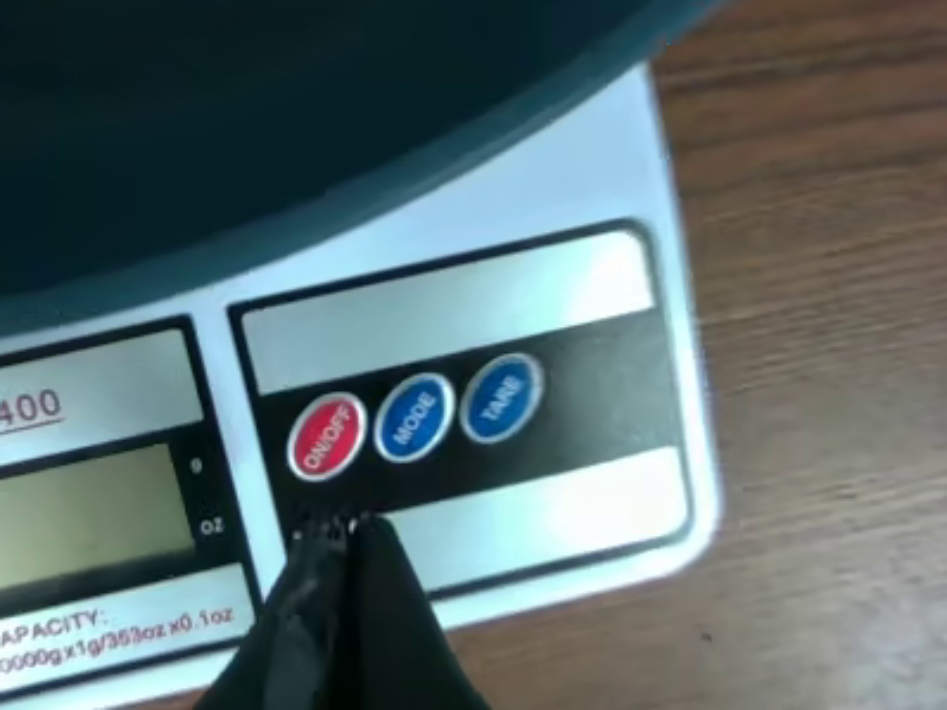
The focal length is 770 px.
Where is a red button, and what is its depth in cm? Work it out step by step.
Position in the image: (328, 438)
Opposite edges: (301, 475), (354, 396)
Apparent size = √((354 − 301)² + (475 − 396)²) = 95 px
True size ≈ 1.6 cm
Distance = focal length × true size ÷ apparent size = 770 × 1.6 ÷ 95 = 13.0 cm
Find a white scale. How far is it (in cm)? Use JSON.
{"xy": [611, 497], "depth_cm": 12.9}
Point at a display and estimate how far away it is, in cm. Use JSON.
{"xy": [32, 533], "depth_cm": 12.3}
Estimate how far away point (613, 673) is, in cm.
14.5
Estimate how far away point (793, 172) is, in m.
0.146
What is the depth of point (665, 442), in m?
0.128
